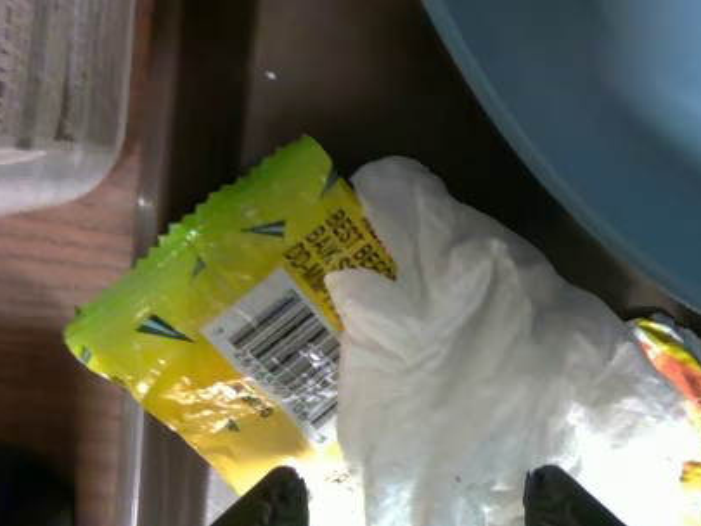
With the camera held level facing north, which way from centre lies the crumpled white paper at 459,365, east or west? east
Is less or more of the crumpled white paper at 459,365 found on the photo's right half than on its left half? more
